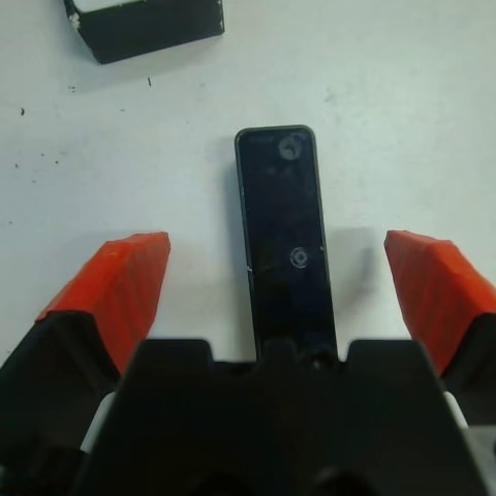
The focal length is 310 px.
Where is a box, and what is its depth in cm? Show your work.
Location: (146, 25)
Endpoints: (76, 32), (224, 32)
Span in the image = 224 - 76 = 148 px
True span ≈ 5.0 cm
Depth = focal length × true span / span in the image = 310 × 5.0 / 148 = 10.5 cm
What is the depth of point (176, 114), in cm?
11.8
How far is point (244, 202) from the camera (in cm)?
10.5
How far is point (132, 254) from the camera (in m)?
0.090
